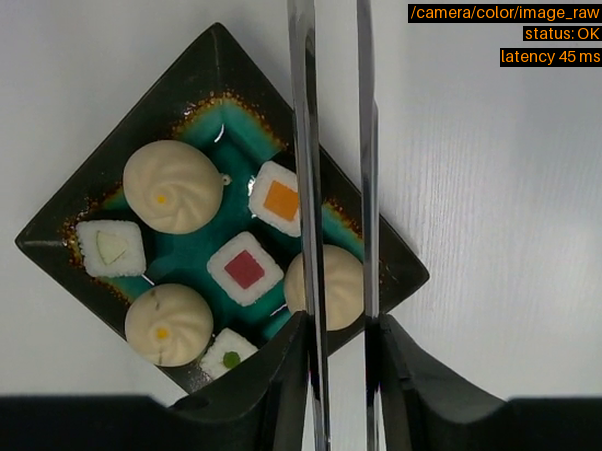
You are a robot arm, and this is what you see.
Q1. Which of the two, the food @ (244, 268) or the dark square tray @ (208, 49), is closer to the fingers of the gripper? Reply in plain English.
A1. The food is the nearer one.

